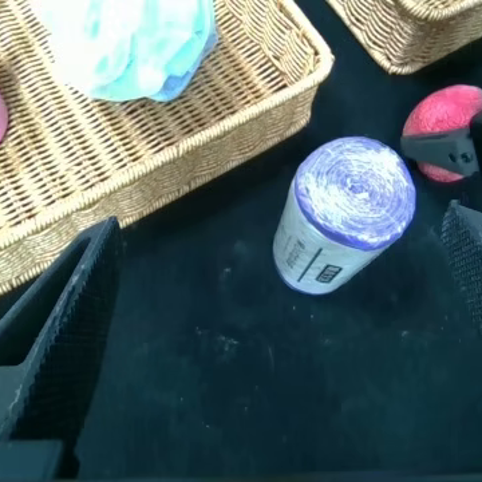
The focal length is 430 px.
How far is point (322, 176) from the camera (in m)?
0.23
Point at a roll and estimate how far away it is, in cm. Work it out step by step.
Position in the image: (350, 209)
Endpoints: (299, 167), (373, 257)
Apparent span = √((373 − 299)² + (257 − 167)²) = 117 px
True span ≈ 6.1 cm
Distance = focal length × true span / apparent span = 430 × 6.1 / 117 = 22.4 cm
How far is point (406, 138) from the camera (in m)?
0.34
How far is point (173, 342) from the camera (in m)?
0.30
